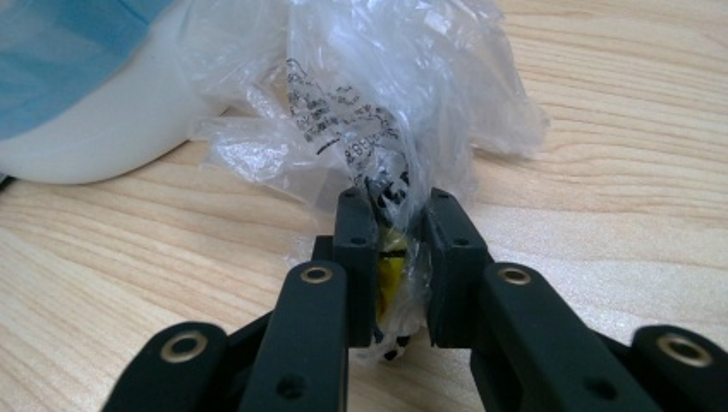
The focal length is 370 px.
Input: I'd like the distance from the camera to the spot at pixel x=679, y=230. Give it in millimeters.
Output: 112 mm
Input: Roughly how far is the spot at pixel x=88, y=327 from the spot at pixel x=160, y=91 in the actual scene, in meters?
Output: 0.07 m
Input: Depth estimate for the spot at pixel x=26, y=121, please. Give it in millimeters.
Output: 98 mm
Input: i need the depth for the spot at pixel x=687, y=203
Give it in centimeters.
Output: 12 cm
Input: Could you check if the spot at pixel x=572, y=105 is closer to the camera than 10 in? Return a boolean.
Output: true
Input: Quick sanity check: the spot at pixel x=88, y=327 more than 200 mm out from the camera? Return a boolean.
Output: false
